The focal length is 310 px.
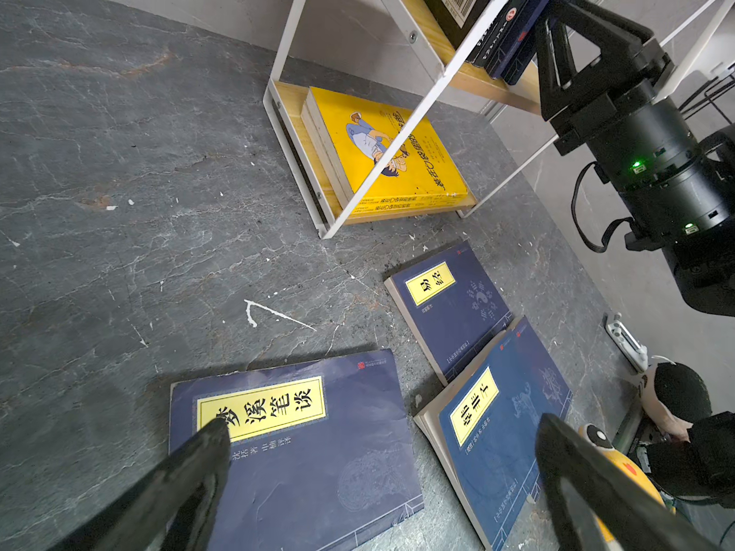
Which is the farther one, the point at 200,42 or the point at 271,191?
the point at 200,42

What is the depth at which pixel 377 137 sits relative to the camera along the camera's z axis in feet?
1.255

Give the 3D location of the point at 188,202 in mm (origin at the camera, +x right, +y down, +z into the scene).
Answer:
(-168, -65, 297)

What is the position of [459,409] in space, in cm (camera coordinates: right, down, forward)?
(9.2, 12.5, 31.0)

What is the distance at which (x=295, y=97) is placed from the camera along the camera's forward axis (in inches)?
15.03

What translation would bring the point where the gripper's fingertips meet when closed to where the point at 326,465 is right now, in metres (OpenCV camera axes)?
(-0.036, 0.091, 0.152)

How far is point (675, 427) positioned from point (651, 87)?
1.790 feet

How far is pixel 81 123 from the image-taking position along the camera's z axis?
281 millimetres

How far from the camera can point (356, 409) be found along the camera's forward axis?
10.90 inches

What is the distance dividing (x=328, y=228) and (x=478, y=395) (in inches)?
9.58

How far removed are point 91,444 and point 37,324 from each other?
0.081 meters

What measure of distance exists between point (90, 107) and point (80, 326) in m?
0.197

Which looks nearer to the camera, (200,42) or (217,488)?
(217,488)

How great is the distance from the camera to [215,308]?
26.9cm

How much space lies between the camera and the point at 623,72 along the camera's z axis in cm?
19.4

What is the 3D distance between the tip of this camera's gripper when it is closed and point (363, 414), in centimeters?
19.4

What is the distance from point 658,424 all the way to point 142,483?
719mm

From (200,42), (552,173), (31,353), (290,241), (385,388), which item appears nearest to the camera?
(31,353)

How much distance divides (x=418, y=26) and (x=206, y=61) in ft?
1.008

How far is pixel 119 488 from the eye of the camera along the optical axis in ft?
0.653

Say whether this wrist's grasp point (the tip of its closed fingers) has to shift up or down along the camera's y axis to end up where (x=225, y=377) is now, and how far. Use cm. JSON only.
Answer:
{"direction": "down", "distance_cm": 2.2}

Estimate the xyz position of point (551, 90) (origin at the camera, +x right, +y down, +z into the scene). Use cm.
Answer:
(14.5, -13.6, 22.9)

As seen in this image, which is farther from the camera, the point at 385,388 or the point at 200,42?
the point at 200,42

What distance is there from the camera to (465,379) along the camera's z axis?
0.340m

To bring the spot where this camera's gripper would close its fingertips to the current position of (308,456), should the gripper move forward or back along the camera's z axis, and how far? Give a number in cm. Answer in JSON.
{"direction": "forward", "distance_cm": 14.9}

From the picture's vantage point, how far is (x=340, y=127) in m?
0.350

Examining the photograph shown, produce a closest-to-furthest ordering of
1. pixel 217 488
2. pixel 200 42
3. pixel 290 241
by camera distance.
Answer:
pixel 217 488
pixel 290 241
pixel 200 42
